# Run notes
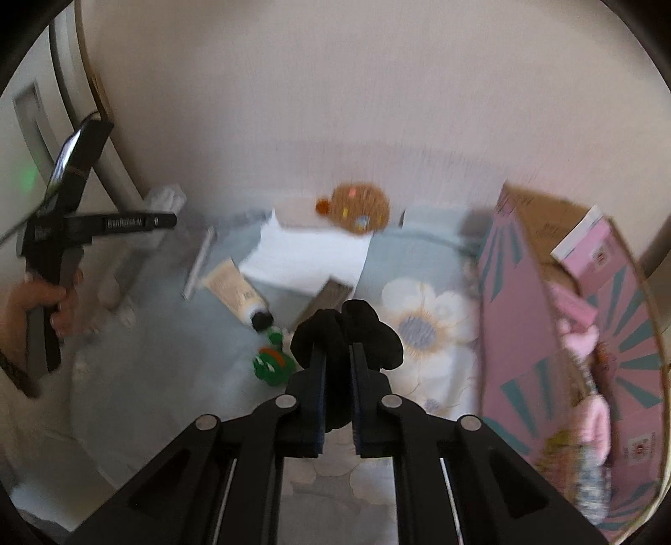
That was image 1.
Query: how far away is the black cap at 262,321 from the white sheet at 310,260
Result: 0.085 m
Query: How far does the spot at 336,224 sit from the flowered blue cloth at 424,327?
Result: 0.140 m
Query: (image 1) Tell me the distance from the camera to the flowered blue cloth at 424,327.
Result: 0.206 m
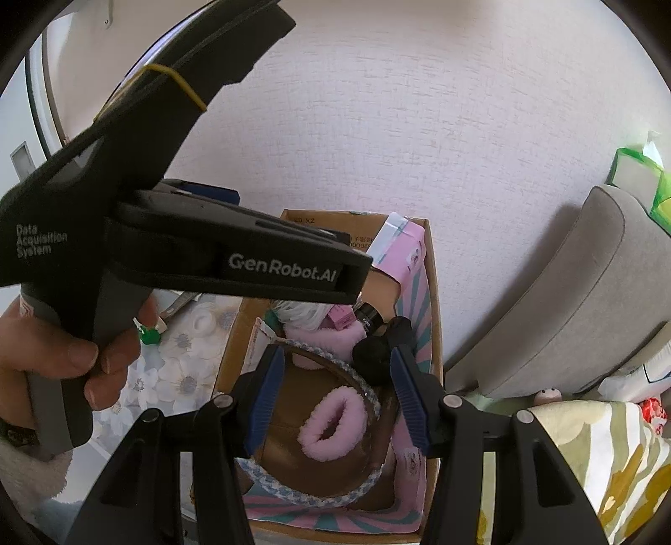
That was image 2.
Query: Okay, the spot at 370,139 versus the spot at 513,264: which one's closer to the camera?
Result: The spot at 370,139
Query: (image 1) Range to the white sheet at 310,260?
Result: 0.256 m
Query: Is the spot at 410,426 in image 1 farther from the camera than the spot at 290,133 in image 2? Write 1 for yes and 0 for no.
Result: 0
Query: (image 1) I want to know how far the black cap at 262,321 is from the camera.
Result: 0.199 m
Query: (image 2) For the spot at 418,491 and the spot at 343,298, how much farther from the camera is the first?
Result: 0.044 m
